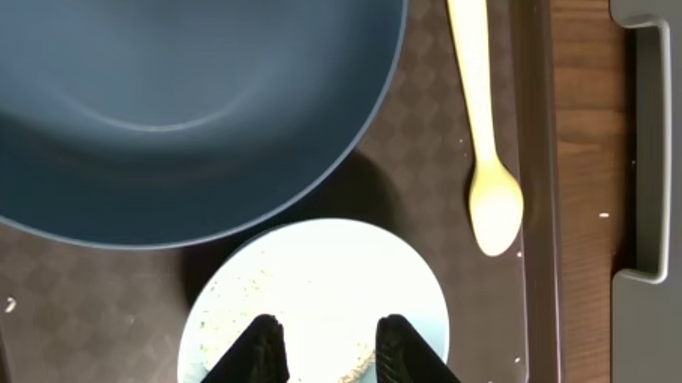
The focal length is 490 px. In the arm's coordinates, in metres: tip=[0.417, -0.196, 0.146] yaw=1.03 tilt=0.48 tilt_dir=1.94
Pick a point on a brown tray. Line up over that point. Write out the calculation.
Brown tray: at (66, 361)
Where the gripper would land: (245, 233)
Offset right in the image ≈ -0.075 m
Offset up in the image ≈ -0.067 m
Image right, in the arm's axes = (cos(yaw), sin(yaw)) = (cos(1.03), sin(1.03)) = (0.515, 0.857)
Image up, in the arm's axes = (-sin(yaw), cos(yaw)) = (-0.857, 0.515)
Move = offset right * image right + offset up * image up = -0.075 * (0.515, 0.857) + (-0.067) * (-0.857, 0.515) = (0.019, -0.099) m
New position = tip + move = (0.417, -0.196) + (0.019, -0.099) = (0.436, -0.295) m
Distance to move = sqrt(0.019^2 + (-0.099)^2) = 0.101 m
Already lined up (within 0.02 m)? 0.101 >= 0.02, so no
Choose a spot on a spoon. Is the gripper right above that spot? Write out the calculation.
Spoon: at (496, 203)
Where the gripper would land: (245, 233)
Offset right in the image ≈ 0.145 m
Offset up in the image ≈ 0.000 m
Image right, in the arm's axes = (cos(yaw), sin(yaw)) = (cos(1.03), sin(1.03)) = (0.515, 0.857)
Image up, in the arm's axes = (-sin(yaw), cos(yaw)) = (-0.857, 0.515)
Move = offset right * image right + offset up * image up = 0.145 * (0.515, 0.857) + 0.000 * (-0.857, 0.515) = (0.075, 0.124) m
New position = tip + move = (0.417, -0.196) + (0.075, 0.124) = (0.492, -0.072) m
Distance to move = sqrt(0.075^2 + 0.124^2) = 0.145 m
Lined up (within 0.02 m)? 0.145 >= 0.02, so no
